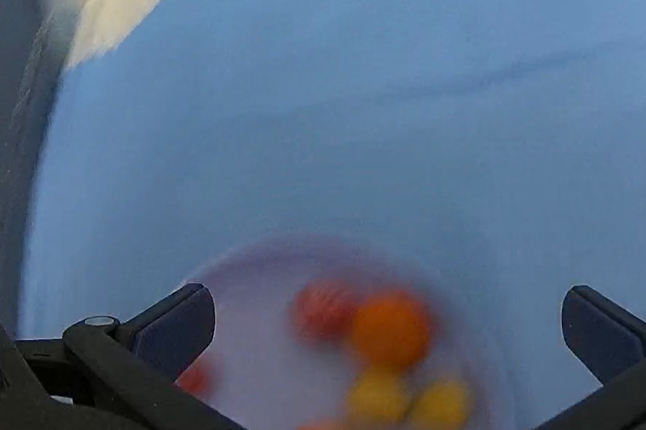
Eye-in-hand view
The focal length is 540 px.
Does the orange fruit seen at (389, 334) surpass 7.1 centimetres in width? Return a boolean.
false
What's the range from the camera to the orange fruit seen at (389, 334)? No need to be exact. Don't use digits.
twenty-three centimetres
